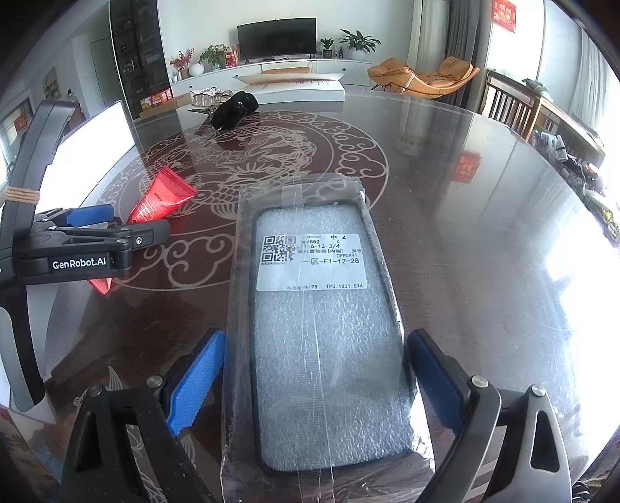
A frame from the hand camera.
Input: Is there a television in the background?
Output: Yes, on a white cabinet.
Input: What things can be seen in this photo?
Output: A wrapped phone case, a red tube-like item, black gripper parts with blue pads, a round table, a television, plants and a tan lounge chair are in view.
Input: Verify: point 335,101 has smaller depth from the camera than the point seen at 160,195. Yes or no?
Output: no
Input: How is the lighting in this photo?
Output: Bright daylight comes from the right and leaves strong glare on that side of the table.
